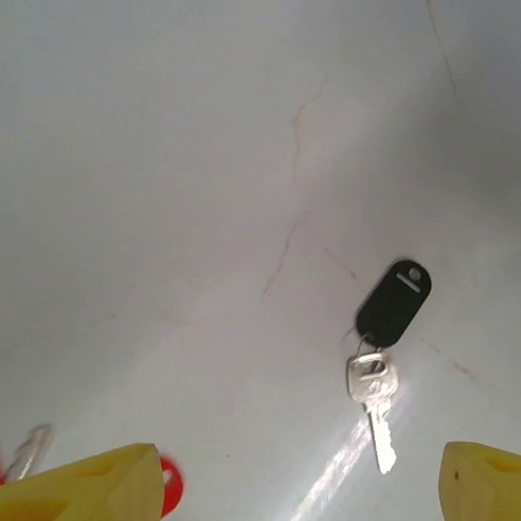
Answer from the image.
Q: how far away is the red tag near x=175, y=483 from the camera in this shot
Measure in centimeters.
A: around 17.9 centimeters
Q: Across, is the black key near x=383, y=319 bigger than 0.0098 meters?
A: yes
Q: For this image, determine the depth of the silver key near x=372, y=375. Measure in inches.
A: around 8.6 inches
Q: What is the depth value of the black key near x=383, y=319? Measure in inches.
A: around 8.6 inches
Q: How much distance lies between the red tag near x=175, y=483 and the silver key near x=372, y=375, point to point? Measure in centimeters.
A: around 9.6 centimeters
